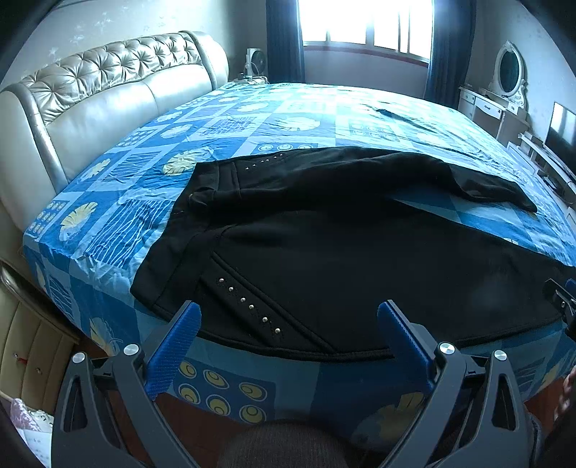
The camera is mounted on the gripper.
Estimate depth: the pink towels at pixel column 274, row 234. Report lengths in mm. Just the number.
Can't see any pink towels.
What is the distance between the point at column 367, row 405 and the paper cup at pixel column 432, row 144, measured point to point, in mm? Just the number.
Not in view.
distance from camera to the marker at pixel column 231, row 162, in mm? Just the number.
Marker not visible.
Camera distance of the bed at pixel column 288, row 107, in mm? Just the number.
784
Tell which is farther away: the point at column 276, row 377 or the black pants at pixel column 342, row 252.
black pants at pixel column 342, row 252
